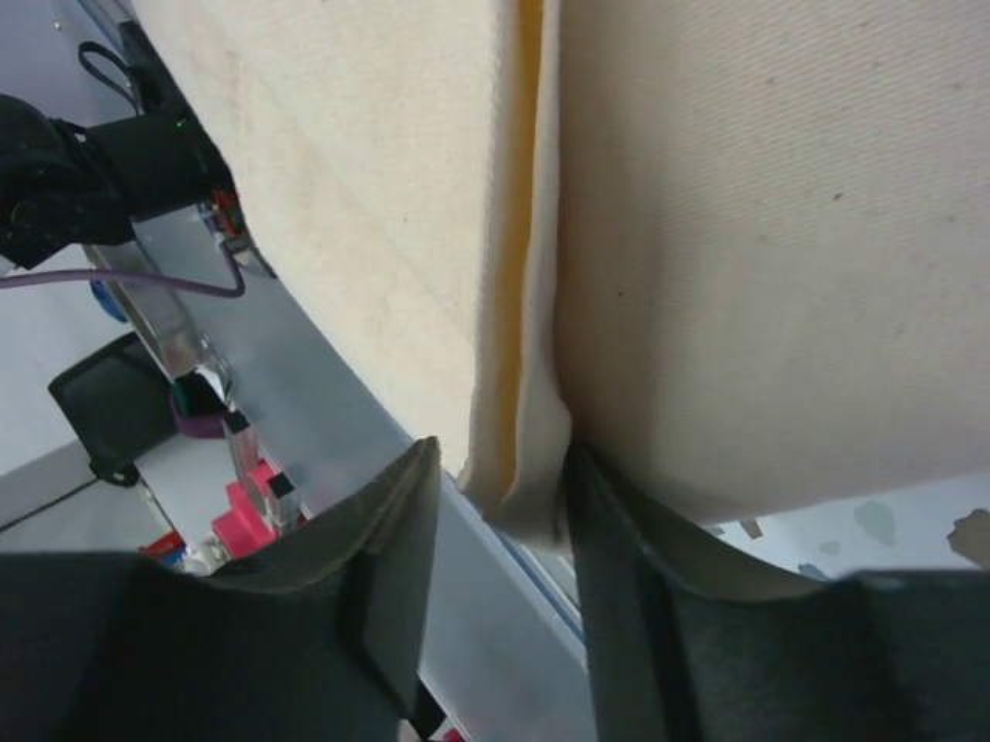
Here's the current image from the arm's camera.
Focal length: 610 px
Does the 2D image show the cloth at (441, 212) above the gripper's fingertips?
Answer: Yes.
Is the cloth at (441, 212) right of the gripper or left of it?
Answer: Confirmed: left.
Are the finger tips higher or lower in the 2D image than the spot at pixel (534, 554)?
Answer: In the 2D image, the finger tips appear higher than the spot at pixel (534, 554).
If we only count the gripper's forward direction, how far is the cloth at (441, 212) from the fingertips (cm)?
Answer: About 2.8 cm.
